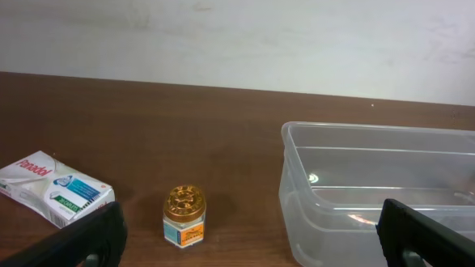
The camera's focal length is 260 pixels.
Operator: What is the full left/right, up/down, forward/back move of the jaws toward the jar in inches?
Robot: 2.5 to the left, 4.3 down, 4.1 forward
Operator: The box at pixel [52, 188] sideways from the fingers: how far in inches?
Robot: 8.1 to the left
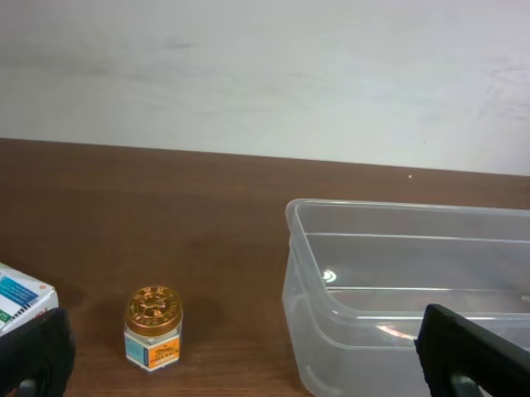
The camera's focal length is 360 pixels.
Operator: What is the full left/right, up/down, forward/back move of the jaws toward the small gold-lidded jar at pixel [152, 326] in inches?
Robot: 2.5 to the left, 4.3 down, 4.1 forward
